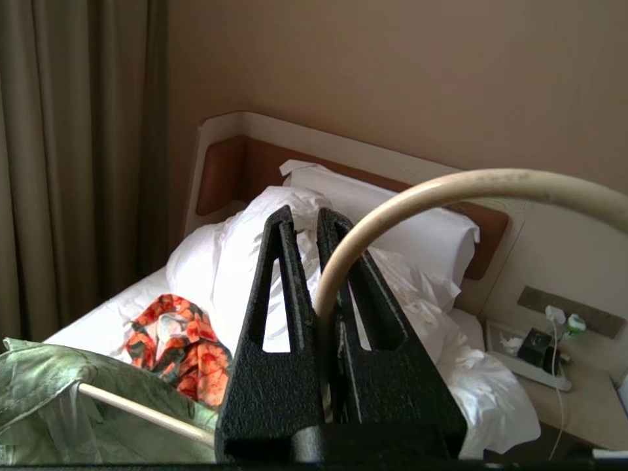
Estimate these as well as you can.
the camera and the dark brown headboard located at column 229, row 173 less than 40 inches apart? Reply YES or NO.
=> NO
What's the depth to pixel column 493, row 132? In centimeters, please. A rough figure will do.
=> It's 155 centimeters away.
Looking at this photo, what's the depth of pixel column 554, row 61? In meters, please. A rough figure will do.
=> The depth is 1.44 meters.
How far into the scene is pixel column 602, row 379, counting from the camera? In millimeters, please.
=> Depth: 1730 millimeters.
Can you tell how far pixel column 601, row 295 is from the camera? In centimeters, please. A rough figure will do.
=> About 169 centimeters.
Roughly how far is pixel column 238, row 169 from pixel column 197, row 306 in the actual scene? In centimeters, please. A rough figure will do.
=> ~77 centimeters
